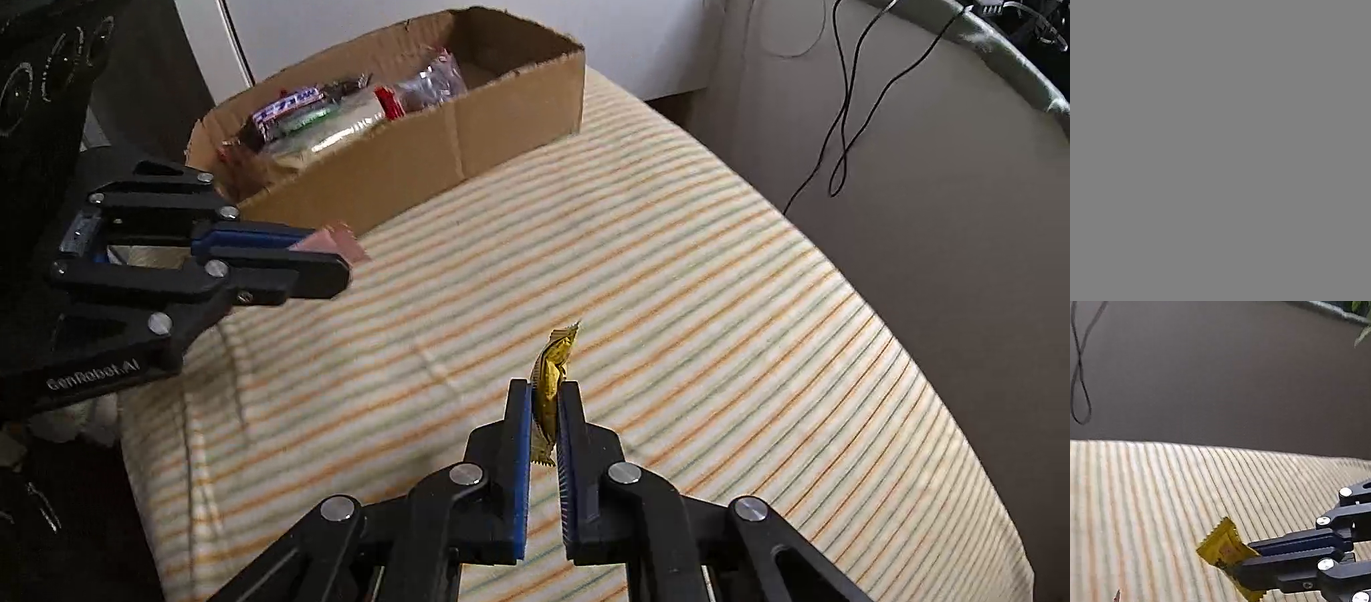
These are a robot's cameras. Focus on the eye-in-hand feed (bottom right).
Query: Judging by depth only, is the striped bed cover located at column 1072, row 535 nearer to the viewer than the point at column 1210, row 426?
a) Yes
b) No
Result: a)
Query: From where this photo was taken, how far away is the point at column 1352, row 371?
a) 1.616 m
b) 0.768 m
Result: b)
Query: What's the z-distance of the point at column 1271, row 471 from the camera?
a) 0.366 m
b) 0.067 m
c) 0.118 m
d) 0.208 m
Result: a)
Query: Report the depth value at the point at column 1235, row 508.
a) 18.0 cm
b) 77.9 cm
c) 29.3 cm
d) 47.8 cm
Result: c)
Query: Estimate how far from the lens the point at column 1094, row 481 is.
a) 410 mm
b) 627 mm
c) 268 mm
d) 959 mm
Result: c)
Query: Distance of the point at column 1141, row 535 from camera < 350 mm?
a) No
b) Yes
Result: b)
